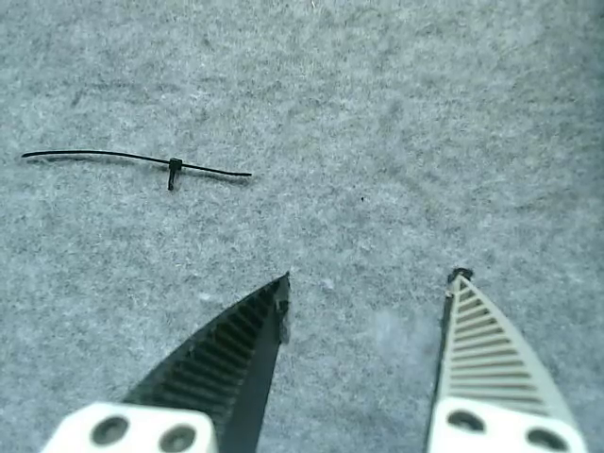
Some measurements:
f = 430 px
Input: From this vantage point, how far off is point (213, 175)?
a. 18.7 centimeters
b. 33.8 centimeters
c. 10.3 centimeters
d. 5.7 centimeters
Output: a.
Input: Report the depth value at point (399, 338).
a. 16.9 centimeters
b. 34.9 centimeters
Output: a.
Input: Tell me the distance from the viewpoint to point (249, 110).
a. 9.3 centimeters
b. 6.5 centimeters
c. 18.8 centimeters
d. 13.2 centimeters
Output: c.
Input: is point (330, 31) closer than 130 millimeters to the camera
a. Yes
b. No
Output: b.
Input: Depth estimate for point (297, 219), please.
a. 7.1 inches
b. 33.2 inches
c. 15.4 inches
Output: a.
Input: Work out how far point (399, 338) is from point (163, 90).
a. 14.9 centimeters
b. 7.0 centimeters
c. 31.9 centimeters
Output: a.
